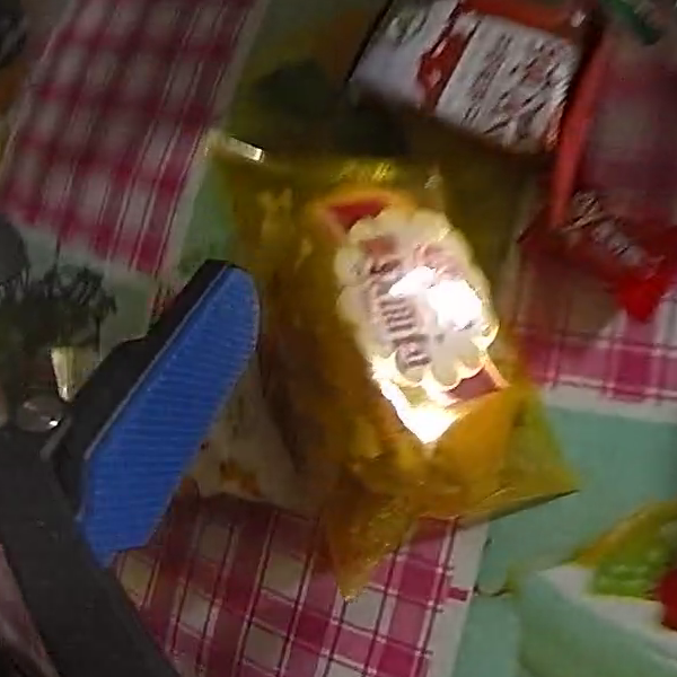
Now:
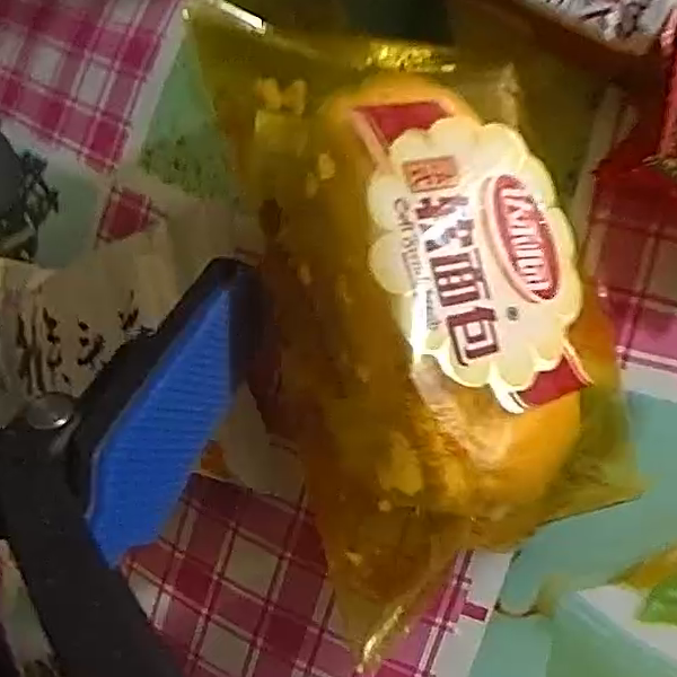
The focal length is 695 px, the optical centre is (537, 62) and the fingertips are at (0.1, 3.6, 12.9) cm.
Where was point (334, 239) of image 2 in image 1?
[314, 295]
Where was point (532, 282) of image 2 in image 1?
[455, 316]
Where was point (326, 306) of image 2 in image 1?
[311, 340]
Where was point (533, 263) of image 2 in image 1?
[455, 303]
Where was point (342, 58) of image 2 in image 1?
[318, 172]
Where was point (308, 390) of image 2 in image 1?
[306, 410]
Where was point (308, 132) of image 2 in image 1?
[295, 225]
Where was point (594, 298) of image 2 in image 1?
[512, 331]
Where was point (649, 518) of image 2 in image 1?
[587, 508]
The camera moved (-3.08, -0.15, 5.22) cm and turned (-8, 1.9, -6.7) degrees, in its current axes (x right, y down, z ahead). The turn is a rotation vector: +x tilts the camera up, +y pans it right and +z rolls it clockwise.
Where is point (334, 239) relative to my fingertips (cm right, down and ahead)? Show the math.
Same point in image 1: (314, 295)
Lens distortion: too large to triangulate
Estimated depth ≈ 11.1 cm
Right of the camera ≈ -3.4 cm
Down from the camera ≈ 3.0 cm
Offset = (right, down, depth) - fingertips = (-3.4, 3.0, 11.1) - (0.1, 3.6, 12.9) = (-3.5, -0.6, -1.8) cm
Would the fingertips close on that exact spot? maybe
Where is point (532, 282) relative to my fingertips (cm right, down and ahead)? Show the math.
Same point in image 1: (455, 316)
Lens distortion: large, but it mostly cancels out here
With the camera's turn undone = (455, 316) rotated by (8, -1.9, 6.7) degrees = (413, 200)
Disparity in x = 413 - 532 = -119 px
Pixels from centre = 413 - 537 = -124 px
Depth = (focal length · move right - pixels from centre · move ahead) / disparity = (695 · (-3.08) - (-124) · 5.22) / (-119) = (-2140.6 - (-647.28)) / (-119) = -1493.32 / (-119) = 12.5 cm
Right of the camera = (x - centre x) · depth / focal length = (532 - 537) · 12.5 / 695 = -0.1 cm
Down from the camera = (y - centre y) · depth / focal length = (282 - 62) · 12.5 / 695 = 4.0 cm
Offset = (right, down, depth) - fingertips = (-0.1, 4.0, 12.5) - (0.1, 3.6, 12.9) = (-0.2, 0.4, -0.4) cm
Would the fingertips close on that exact spot? yes
